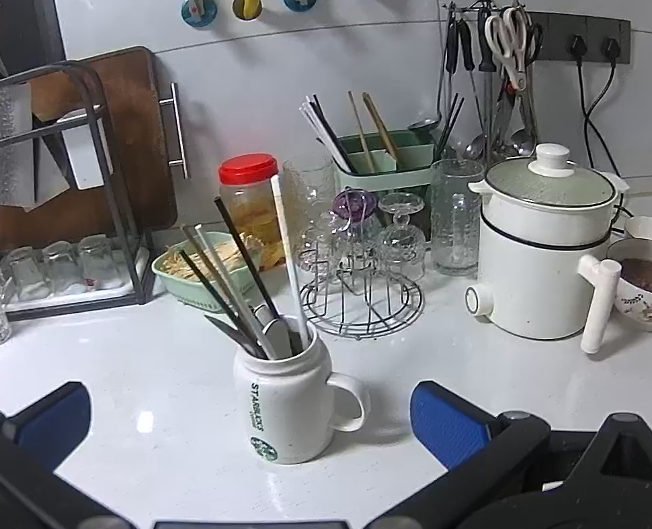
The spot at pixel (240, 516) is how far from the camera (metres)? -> The camera is 0.393 m from the spot at pixel (240, 516).
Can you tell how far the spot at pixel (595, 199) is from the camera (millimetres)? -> I'd estimate 490 mm.
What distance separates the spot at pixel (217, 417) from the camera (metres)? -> Roughly 0.506 m.
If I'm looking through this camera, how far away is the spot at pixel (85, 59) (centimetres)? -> 67.0 cm or so.
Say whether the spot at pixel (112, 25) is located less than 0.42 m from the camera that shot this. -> No.
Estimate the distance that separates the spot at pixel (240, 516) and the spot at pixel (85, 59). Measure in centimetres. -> Somewhere around 68.9 cm.
